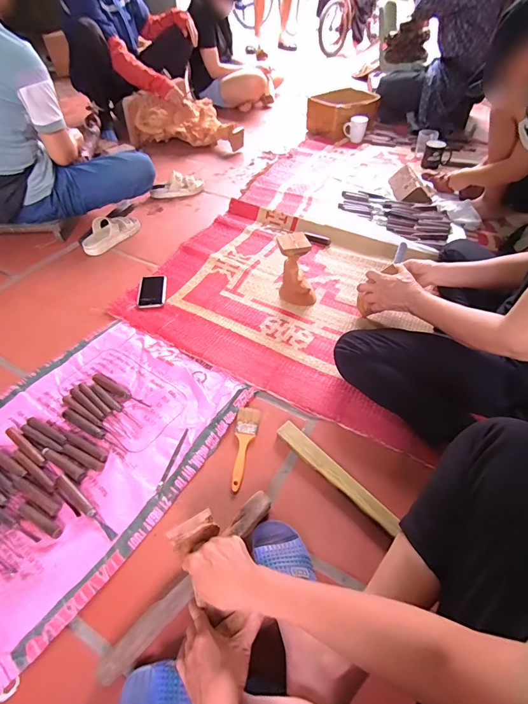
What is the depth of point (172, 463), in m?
0.747
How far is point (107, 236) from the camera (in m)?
1.266
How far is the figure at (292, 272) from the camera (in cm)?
103.2
